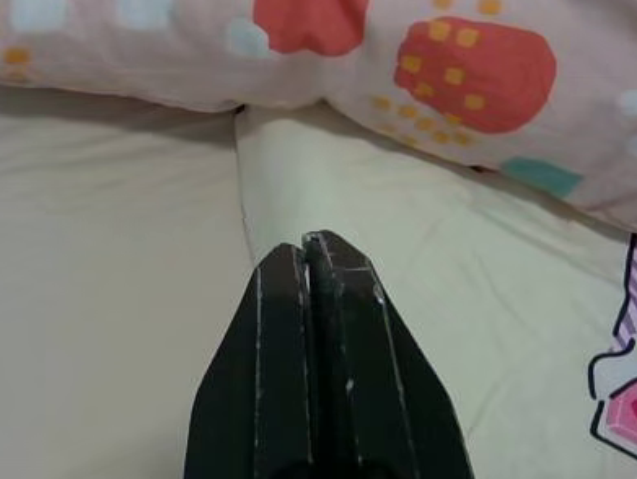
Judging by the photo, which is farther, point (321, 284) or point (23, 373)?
point (23, 373)

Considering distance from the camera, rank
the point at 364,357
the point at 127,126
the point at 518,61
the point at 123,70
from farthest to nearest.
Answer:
the point at 127,126
the point at 123,70
the point at 518,61
the point at 364,357

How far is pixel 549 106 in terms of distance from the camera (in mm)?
324

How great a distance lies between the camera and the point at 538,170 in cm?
34.9

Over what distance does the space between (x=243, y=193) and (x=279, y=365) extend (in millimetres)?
347

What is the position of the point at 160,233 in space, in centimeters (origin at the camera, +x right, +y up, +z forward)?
(-9.9, 0.3, 41.6)

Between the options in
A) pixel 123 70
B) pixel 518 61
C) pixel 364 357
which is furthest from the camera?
pixel 123 70

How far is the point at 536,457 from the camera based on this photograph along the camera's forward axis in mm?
330

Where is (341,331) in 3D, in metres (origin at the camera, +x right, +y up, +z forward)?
(0.003, -0.010, 0.078)

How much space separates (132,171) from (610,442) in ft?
1.022

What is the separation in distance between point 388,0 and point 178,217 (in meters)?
0.188

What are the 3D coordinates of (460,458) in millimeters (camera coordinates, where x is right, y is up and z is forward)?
(14, -22, 70)

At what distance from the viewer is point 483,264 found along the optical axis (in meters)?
0.359

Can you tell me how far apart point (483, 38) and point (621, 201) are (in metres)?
0.107

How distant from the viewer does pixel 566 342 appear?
1.130 ft

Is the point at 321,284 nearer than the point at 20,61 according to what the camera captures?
Yes

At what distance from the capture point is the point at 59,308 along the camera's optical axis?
399 millimetres

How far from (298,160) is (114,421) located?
178 millimetres

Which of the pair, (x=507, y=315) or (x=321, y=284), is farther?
(x=507, y=315)

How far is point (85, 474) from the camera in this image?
358mm

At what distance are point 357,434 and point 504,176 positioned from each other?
0.331 meters

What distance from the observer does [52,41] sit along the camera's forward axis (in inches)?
14.88

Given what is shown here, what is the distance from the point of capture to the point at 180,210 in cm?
42.2
